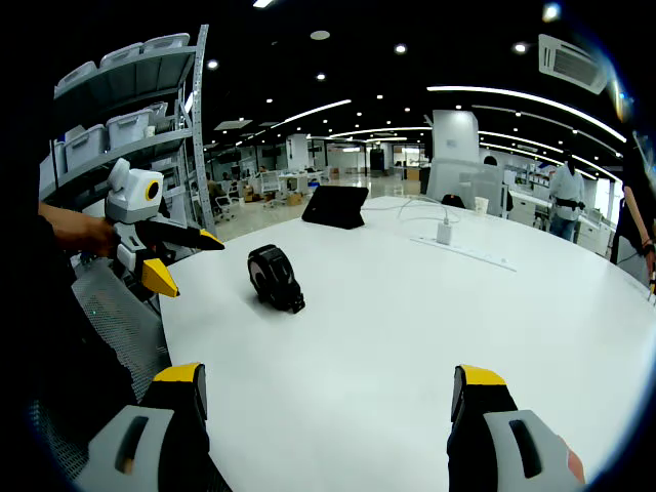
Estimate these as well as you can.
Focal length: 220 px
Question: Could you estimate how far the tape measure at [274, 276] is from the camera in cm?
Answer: ~29.4cm.

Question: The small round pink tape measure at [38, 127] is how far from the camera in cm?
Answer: I can't see the small round pink tape measure here.

